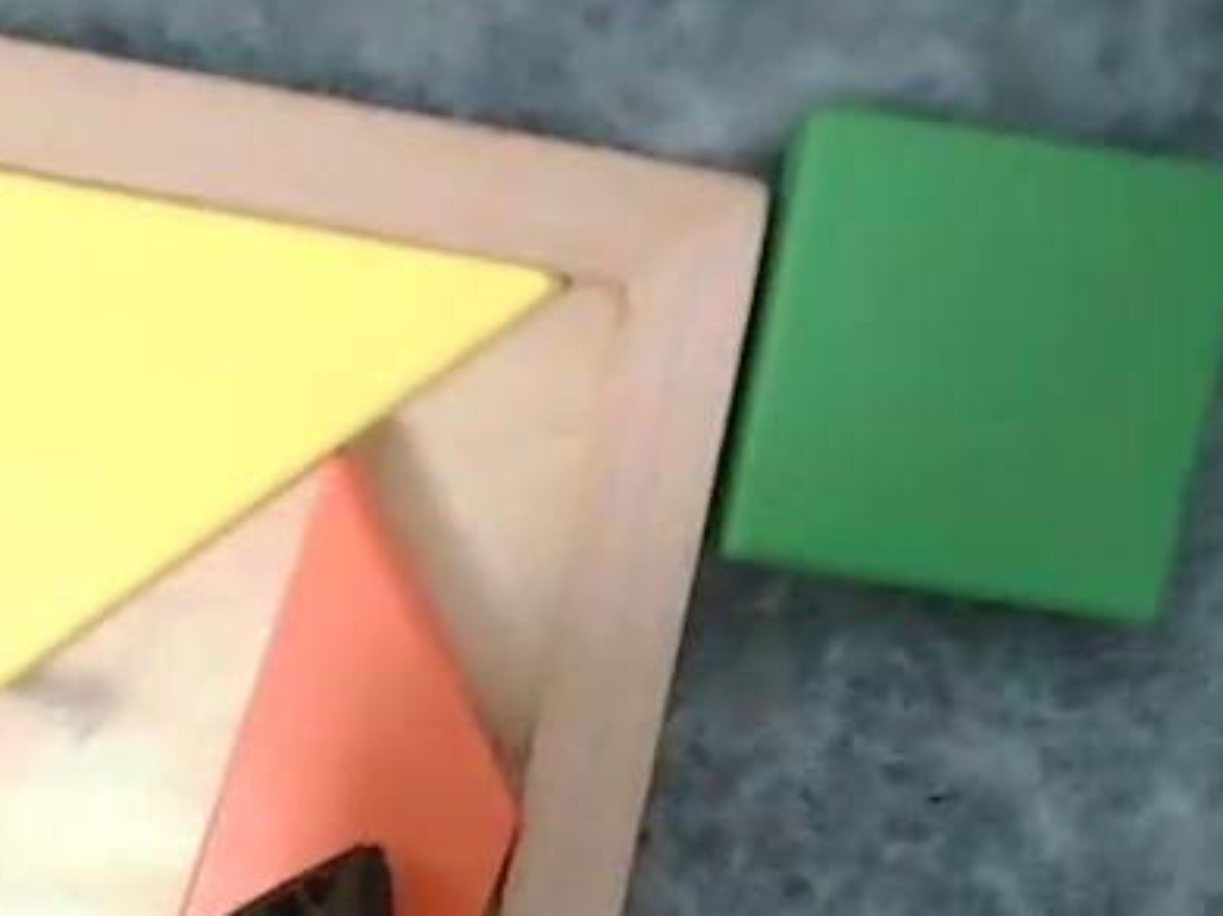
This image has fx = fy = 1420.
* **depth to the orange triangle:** 13.5 centimeters
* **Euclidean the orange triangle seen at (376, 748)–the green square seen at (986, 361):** 6.3 centimeters
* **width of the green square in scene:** 3.6 centimeters
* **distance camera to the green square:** 11.3 centimeters
